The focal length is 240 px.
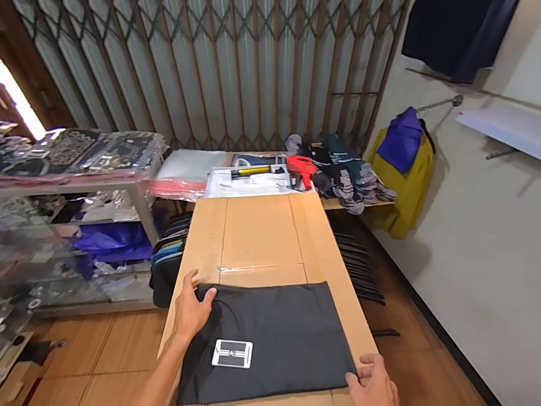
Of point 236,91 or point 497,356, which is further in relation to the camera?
point 236,91

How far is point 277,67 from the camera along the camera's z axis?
6.309 feet

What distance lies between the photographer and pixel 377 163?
1.66m

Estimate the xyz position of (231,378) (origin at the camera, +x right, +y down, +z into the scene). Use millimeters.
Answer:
(-84, 374, 517)

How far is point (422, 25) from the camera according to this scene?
1215 millimetres

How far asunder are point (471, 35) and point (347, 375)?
1393 mm

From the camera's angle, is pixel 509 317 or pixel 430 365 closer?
pixel 509 317

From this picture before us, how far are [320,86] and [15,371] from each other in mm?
2585

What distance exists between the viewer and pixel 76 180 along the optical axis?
97.4cm

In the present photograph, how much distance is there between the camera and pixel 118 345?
4.821 ft

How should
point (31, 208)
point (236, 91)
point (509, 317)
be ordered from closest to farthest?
point (31, 208) < point (509, 317) < point (236, 91)

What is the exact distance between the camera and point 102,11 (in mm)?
1665

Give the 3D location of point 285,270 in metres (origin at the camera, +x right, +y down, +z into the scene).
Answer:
(0.046, 0.203, 0.728)

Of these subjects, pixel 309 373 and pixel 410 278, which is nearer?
pixel 309 373

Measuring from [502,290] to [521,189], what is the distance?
20.26 inches

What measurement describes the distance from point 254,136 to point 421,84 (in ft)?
4.33

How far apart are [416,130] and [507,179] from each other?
1.570ft

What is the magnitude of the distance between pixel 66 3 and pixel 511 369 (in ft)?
10.98

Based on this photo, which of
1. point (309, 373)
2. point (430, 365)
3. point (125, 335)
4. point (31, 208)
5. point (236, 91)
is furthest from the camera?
point (236, 91)

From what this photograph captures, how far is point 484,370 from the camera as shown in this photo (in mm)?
1260

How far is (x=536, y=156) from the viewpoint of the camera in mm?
1069

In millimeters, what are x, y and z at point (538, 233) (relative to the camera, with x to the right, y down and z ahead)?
(1231, 142, 1116)

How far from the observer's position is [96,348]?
1.45m
